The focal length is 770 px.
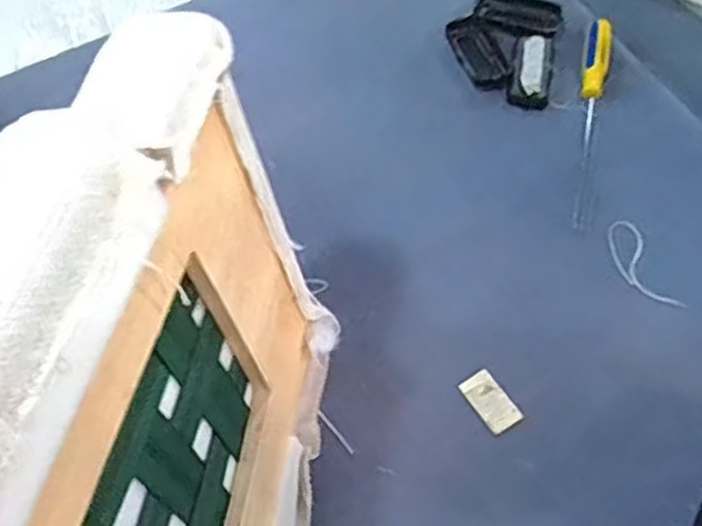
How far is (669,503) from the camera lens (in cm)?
71.0

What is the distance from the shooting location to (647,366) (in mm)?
794

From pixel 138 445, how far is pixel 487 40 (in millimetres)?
730

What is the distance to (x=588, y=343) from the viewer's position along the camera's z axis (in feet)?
2.696

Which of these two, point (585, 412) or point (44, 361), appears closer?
point (44, 361)

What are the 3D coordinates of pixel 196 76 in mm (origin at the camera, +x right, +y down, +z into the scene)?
(-95, -114, 466)

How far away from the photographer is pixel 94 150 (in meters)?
0.365

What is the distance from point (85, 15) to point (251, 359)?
908 millimetres

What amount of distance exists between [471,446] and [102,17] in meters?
0.957

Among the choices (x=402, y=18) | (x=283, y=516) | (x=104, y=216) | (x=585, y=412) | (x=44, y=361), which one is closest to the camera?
(x=44, y=361)

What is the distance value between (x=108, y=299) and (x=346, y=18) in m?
0.734

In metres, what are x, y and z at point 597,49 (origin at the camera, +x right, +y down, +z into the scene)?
(0.311, -0.269, 0.969)

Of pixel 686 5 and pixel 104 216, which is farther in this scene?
pixel 686 5

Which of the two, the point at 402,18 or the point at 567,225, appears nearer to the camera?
the point at 567,225

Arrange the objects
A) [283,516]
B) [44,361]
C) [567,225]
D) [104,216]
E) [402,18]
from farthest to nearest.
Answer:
1. [402,18]
2. [567,225]
3. [283,516]
4. [104,216]
5. [44,361]

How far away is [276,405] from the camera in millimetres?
663

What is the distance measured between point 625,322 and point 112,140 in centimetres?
62.2

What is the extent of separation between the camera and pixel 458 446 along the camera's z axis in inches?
29.78

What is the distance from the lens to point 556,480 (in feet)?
2.397

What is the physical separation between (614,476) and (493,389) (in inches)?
5.44

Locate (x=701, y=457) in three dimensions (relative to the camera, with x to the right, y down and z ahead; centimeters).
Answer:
(33.0, 18.4, 72.6)

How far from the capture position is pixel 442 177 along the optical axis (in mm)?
933

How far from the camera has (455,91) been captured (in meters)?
0.952
